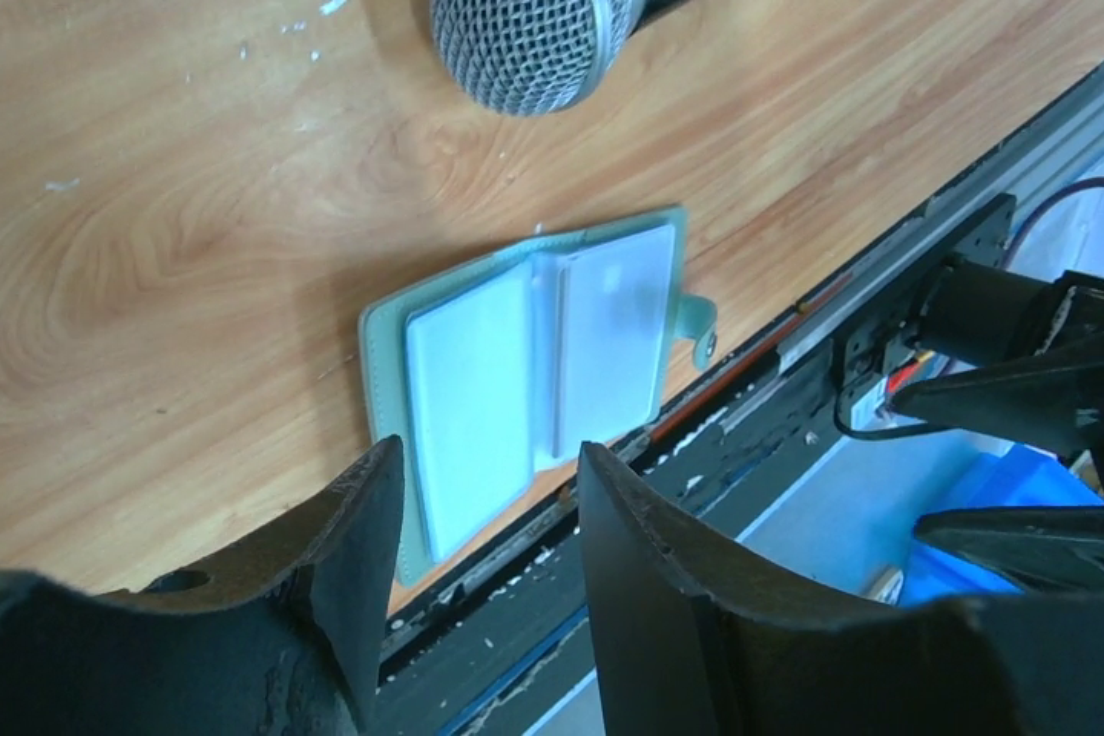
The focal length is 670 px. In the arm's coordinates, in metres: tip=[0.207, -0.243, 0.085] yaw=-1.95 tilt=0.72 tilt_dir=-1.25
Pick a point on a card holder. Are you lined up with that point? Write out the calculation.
Card holder: pixel (519, 348)
Going straight down, the gripper lands at: (382, 363)
Gap right in the picture: about 0.060 m
Gap up in the picture: about -0.015 m (as if seen from straight overhead; perspective puts the point's pixel above the landing spot)
Picture right, in the arm's axes = (cos(yaw), sin(yaw)) = (cos(-1.95), sin(-1.95)) = (-0.370, -0.929)
Picture up, in the arm's axes = (-sin(yaw), cos(yaw)) = (0.929, -0.370)
Move = gap right * picture right + gap up * picture up = 0.060 * (-0.370, -0.929) + (-0.015) * (0.929, -0.370) = (-0.036, -0.050) m
Target = tip + move = (0.207, -0.243) + (-0.036, -0.050) = (0.171, -0.293) m
Distance to move = sqrt((-0.036)^2 + (-0.050)^2) = 0.062 m
Lined up (within 0.02 m)? 0.062 >= 0.02, so no
